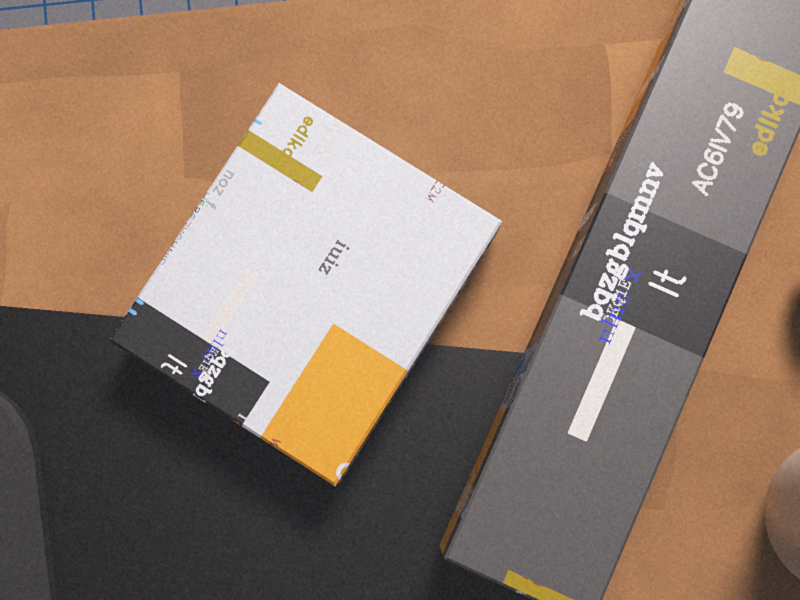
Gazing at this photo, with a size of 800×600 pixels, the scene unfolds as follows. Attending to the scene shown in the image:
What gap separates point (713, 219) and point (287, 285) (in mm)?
118

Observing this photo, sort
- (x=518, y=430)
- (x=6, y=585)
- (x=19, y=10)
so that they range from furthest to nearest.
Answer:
1. (x=19, y=10)
2. (x=6, y=585)
3. (x=518, y=430)

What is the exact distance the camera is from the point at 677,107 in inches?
12.60

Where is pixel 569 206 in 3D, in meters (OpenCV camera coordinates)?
(0.052, -0.029, 0.358)

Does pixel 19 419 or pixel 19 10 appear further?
pixel 19 10

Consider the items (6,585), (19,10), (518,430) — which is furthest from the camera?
(19,10)

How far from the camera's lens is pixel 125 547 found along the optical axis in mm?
345

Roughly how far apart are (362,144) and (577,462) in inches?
4.20

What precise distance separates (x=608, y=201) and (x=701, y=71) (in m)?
0.045

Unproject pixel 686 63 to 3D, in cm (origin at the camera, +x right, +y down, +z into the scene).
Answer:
(7.9, -6.5, 32.1)

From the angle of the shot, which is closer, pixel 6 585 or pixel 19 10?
pixel 6 585

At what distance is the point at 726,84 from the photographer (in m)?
0.321

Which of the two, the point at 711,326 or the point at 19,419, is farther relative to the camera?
the point at 19,419

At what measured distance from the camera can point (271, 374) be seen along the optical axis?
1.061 ft

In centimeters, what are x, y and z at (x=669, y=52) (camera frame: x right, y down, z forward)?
(7.4, -6.8, 32.2)

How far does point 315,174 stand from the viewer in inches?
12.98

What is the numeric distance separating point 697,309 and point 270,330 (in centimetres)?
11.7

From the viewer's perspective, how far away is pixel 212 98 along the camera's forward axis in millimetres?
362

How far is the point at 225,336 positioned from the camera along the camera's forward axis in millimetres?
324

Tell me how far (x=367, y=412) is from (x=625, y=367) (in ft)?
0.234

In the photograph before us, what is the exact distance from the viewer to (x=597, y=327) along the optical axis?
1.028ft

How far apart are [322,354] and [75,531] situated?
94 mm

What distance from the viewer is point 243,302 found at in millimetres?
326
